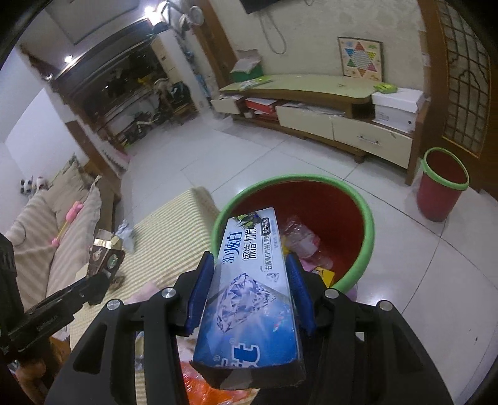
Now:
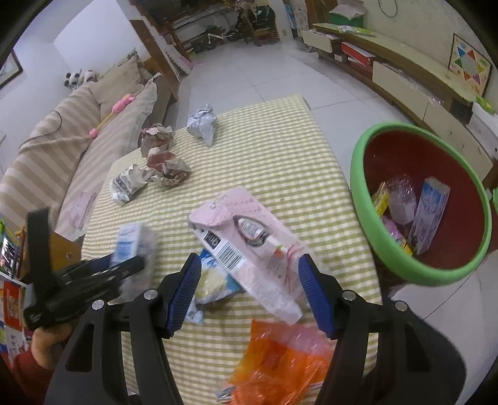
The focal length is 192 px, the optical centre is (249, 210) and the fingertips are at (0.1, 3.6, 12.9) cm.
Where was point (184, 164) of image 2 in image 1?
[119, 271]
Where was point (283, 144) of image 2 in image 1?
[176, 242]
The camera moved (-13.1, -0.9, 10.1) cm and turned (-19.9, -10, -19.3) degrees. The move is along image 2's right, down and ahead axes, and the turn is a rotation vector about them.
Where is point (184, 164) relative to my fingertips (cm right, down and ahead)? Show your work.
Same point in image 1: (119, 271)
Lens distortion: too large to triangulate
Depth by eye ≈ 29.5 cm
Right of the camera ≈ -10.6 cm
Down from the camera ≈ -7.4 cm
From the fingertips = (right, down, depth) - fingertips = (-10.6, -7.4, 29.5) - (0.1, 3.6, 12.9) = (-10.7, -11.0, 16.6) cm
If I closed now, would that point be between the fingertips? no
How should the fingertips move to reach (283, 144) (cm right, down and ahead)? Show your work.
Same point in image 1: (176, 242)
Lens distortion: too large to triangulate
Depth by eye ≈ 28.9 cm
Right of the camera ≈ 5.4 cm
Down from the camera ≈ -10.5 cm
From the fingertips = (right, down, depth) - fingertips = (5.4, -10.5, 28.9) - (0.1, 3.6, 12.9) = (5.3, -14.1, 16.0) cm
If I closed now, would that point be between the fingertips? no
